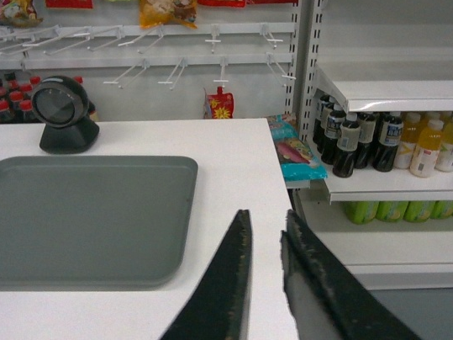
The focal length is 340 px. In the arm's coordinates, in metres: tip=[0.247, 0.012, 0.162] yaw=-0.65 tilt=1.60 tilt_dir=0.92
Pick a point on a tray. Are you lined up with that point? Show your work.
Tray: at (50, 243)
Spot straight below the gripper: below the picture
Offset right in the picture ≈ -0.245 m
Offset up in the picture ≈ 0.236 m
Picture right, in the arm's axes = (cos(yaw), sin(yaw)) = (cos(-0.65), sin(-0.65)) = (0.796, -0.605)
Picture up, in the arm's axes = (-sin(yaw), cos(yaw)) = (0.605, 0.796)
Move = offset right × picture right + offset up × picture up = -0.245 × (0.796, -0.605) + 0.236 × (0.605, 0.796) = (-0.052, 0.336) m
Goal = tip + move = (0.247, 0.012) + (-0.052, 0.336) = (0.195, 0.348) m
Length of the move = √((-0.052)² + 0.336²) = 0.340 m
Lined up (within 0.02 m)? 0.340 ≥ 0.02, so no
